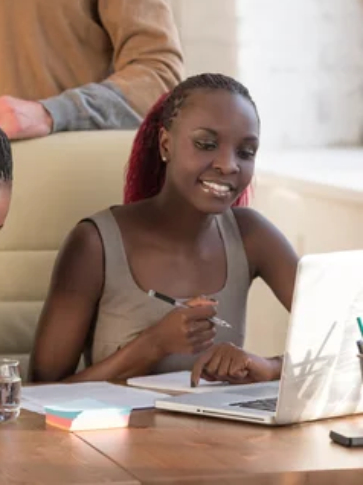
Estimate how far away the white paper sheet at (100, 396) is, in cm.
318.8
